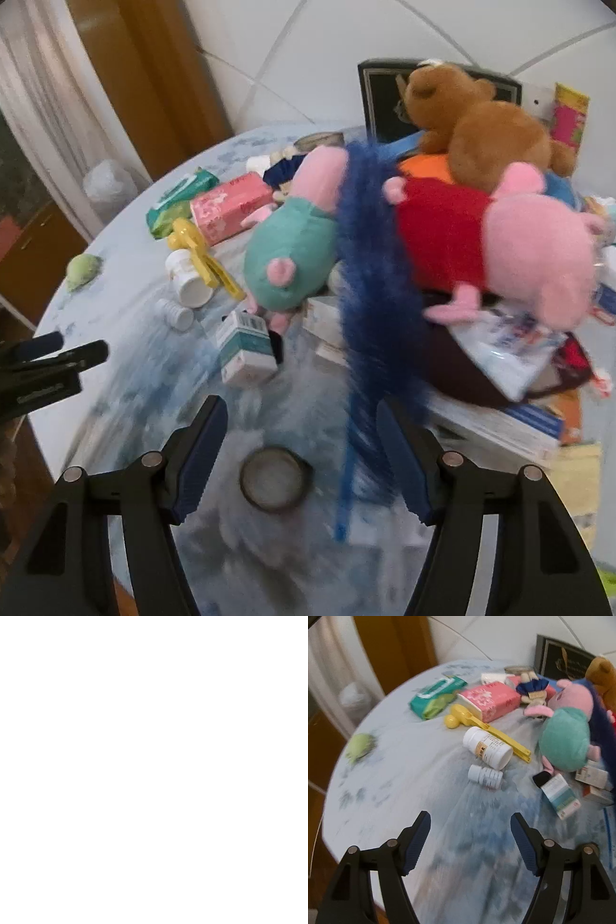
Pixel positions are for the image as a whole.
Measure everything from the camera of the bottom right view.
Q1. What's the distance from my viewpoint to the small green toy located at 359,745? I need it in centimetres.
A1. Roughly 26.9 centimetres.

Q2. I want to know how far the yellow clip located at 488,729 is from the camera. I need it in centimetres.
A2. Looks like 23.1 centimetres.

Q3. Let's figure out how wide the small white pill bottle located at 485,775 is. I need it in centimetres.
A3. 2.9 centimetres wide.

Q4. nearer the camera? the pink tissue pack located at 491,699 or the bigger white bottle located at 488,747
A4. The nearer one is the bigger white bottle.

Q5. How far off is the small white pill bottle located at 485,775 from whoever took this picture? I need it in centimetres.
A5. Looks like 21.2 centimetres.

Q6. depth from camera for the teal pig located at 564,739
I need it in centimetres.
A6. Around 17.4 centimetres.

